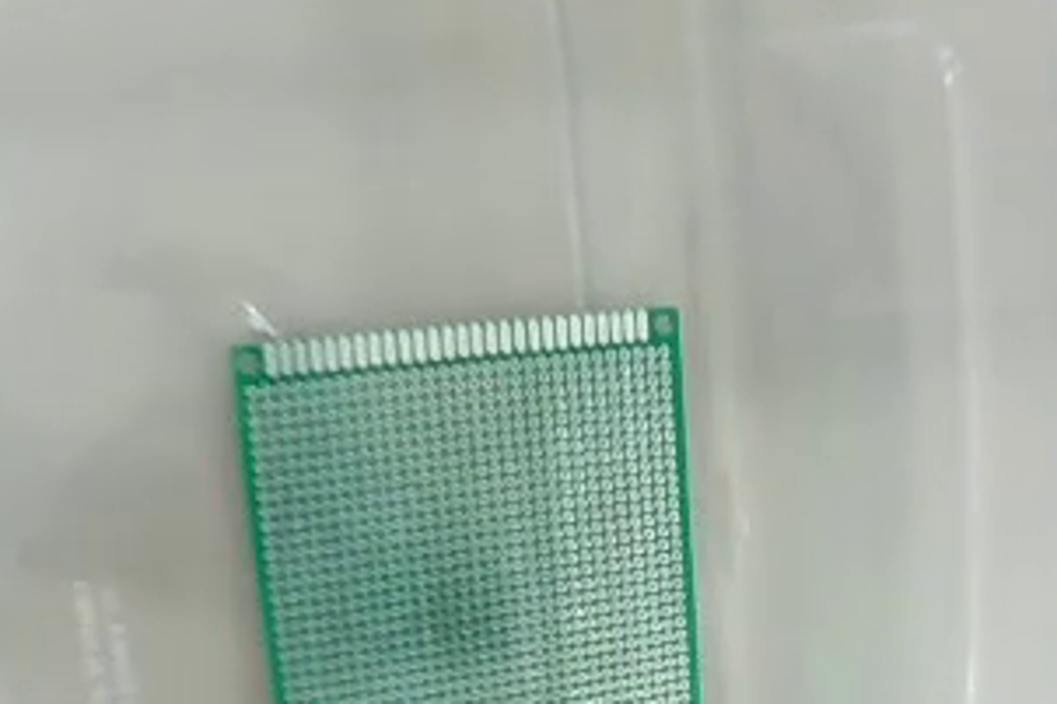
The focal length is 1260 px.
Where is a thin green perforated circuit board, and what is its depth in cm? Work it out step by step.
Location: (470, 509)
Opposite edges: (272, 657), (694, 621)
Apparent span = √((694 − 272)² + (657 − 621)²) = 424 px
True span ≈ 7.8 cm
Distance from the camera = focal length × true span / apparent span = 1260 × 7.8 / 424 = 23.2 cm
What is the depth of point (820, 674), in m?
0.252
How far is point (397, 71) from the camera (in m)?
0.202
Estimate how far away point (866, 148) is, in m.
0.233
